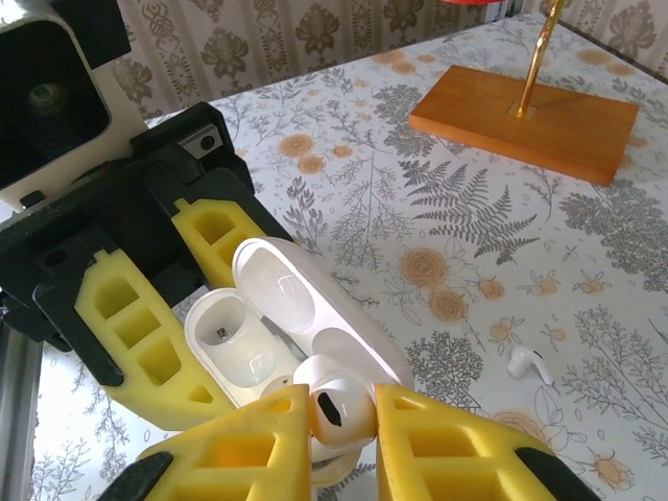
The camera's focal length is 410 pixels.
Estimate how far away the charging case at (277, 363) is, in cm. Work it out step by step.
Physical size ≈ 4.1 cm
Endpoints: (235, 405), (348, 295)
Size in pixels = sqrt((348 - 235)^2 + (405 - 295)^2) = 158 px
Distance = focal length * physical size / size in pixels = 410 * 4.1 / 158 = 10.6 cm
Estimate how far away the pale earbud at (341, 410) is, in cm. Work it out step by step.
Physical size ≈ 2.0 cm
Endpoints: (321, 355), (354, 445)
Size in pixels = sqrt((354 - 321)^2 + (445 - 355)^2) = 96 px
Distance = focal length * physical size / size in pixels = 410 * 2.0 / 96 = 8.5 cm
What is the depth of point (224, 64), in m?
0.59
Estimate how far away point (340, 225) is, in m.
0.39
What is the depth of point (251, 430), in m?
0.07
